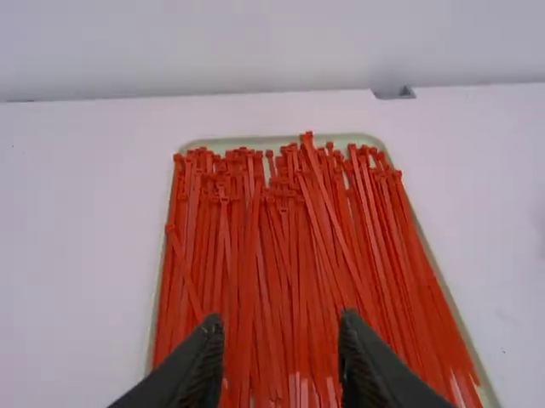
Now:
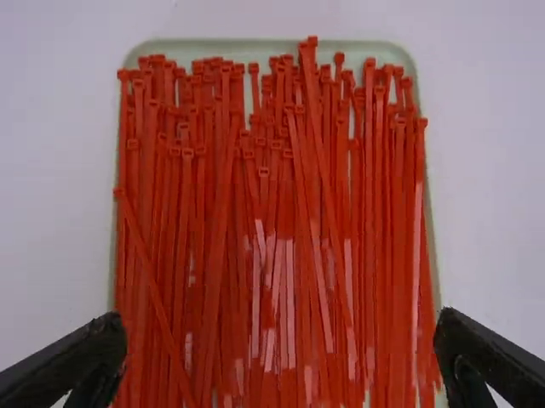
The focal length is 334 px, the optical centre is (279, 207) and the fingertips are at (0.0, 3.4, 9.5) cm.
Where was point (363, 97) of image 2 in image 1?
[351, 164]
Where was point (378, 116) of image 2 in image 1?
[364, 173]
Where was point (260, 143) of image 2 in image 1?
[279, 194]
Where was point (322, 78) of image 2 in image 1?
[319, 154]
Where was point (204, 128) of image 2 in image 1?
[236, 187]
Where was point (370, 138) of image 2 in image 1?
[361, 187]
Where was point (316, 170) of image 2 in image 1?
[324, 208]
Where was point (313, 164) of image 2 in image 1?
[321, 204]
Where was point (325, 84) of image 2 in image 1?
[322, 157]
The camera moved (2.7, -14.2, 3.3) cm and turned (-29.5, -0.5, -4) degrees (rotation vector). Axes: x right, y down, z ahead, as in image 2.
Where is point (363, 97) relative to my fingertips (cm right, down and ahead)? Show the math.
Same point in image 1: (351, 164)
Lens distortion: small
Corrected for the turn = (351, 164) rotated by (29.5, 0.5, 4) degrees = (382, -36)
Disparity in y = -36 - 97 = -133 px
Pixels from centre = -36 - 207 = -243 px
Depth = (focal length * move down - pixels from centre * move ahead) / disparity = (334 * (-14.2) - (-243) * 3.3) / (-133) = (-4742.8 - (-801.9)) / (-133) = -3940.9 / (-133) = 29.6 cm
Right of the camera = (x - centre x) * depth / focal length = (363 - 279) * 29.6 / 334 = 7.4 cm
Down from the camera = (y - centre y) * depth / focal length = (97 - 207) * 29.6 / 334 = -9.7 cm
From the fingertips = (right, down, depth) - fingertips = (7.4, -9.7, 29.6) - (0.0, 3.4, 9.5) = (7.4, -13.1, 20.1) cm
Would the fingertips close on that exact spot? no
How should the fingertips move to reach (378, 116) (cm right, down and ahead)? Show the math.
Same point in image 1: (364, 173)
Lens distortion: small
Corrected for the turn = (364, 173) rotated by (29.5, 0.5, 4) degrees = (395, -21)
Disparity in y = -21 - 116 = -137 px
Pixels from centre = -21 - 207 = -228 px
Depth = (focal length * move down - pixels from centre * move ahead) / disparity = (334 * (-14.2) - (-228) * 3.3) / (-137) = (-4742.8 - (-752.4)) / (-137) = -3990.4 / (-137) = 29.1 cm
Right of the camera = (x - centre x) * depth / focal length = (378 - 279) * 29.1 / 334 = 8.6 cm
Down from the camera = (y - centre y) * depth / focal length = (116 - 207) * 29.1 / 334 = -7.9 cm
From the fingertips = (right, down, depth) - fingertips = (8.6, -7.9, 29.1) - (0.0, 3.4, 9.5) = (8.6, -11.3, 19.6) cm
Would the fingertips close on that exact spot? no
